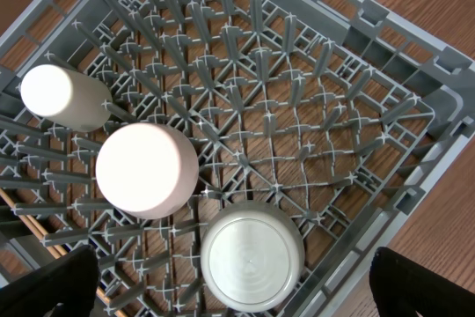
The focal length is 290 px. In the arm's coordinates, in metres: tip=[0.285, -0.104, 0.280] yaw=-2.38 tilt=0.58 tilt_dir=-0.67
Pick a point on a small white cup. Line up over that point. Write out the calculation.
Small white cup: at (64, 95)
Spot straight below the gripper: (252, 220)
Error right in the picture ≈ -0.201 m
Error up in the picture ≈ 0.131 m
Picture right, in the arm's axes = (cos(yaw), sin(yaw)) = (cos(-2.38), sin(-2.38)) = (-0.724, -0.690)
Picture up, in the arm's axes = (-sin(yaw), cos(yaw)) = (0.690, -0.724)
Move = error right × picture right + error up × picture up = -0.201 × (-0.724, -0.690) + 0.131 × (0.690, -0.724) = (0.236, 0.044) m
New position = tip + move = (0.285, -0.104) + (0.236, 0.044) = (0.521, -0.060) m
Length of the move = √(0.236² + 0.044²) = 0.240 m
Already lined up (within 0.02 m)? 0.240 ≥ 0.02, so no
